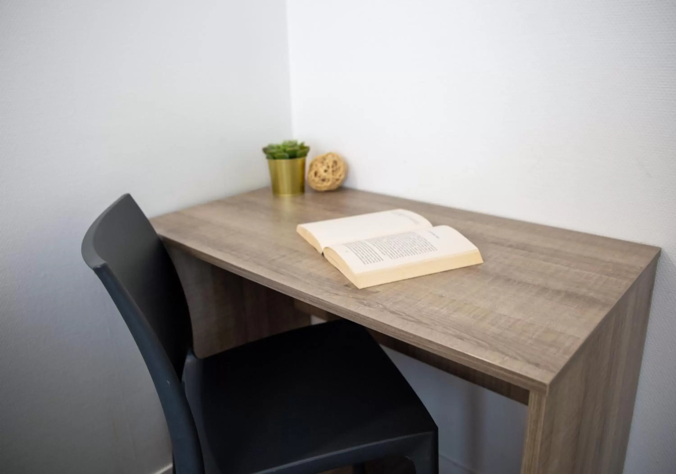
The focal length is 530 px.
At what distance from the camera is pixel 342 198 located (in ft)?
4.42

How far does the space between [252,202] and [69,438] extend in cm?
68

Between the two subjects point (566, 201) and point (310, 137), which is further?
point (310, 137)

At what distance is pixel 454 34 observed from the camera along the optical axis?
3.68ft

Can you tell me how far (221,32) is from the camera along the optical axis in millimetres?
1303

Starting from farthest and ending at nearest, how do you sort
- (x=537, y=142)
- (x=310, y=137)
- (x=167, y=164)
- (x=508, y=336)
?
(x=310, y=137)
(x=167, y=164)
(x=537, y=142)
(x=508, y=336)

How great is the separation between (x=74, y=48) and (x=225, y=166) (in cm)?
45

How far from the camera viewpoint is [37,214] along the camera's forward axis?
1051 mm

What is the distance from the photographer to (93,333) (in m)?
1.18

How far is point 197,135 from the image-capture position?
1.31 meters

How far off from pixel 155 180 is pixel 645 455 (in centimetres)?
121

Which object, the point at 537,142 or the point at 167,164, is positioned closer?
the point at 537,142

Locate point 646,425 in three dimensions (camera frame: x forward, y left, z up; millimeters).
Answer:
(1053, -613, -375)

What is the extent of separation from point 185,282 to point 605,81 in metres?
0.96

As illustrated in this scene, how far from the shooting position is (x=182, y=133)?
1272mm

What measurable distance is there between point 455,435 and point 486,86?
2.86ft

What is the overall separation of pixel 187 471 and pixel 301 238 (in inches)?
18.6

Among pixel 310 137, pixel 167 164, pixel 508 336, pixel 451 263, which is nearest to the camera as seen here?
pixel 508 336

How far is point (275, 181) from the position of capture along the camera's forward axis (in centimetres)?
137

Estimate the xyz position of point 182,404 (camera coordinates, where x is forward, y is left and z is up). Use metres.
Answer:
(0.76, 0.22, -0.24)

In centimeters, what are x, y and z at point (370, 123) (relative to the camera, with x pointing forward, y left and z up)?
(134, -8, 29)

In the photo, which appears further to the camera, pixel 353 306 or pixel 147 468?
pixel 147 468

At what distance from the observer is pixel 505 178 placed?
1.12m
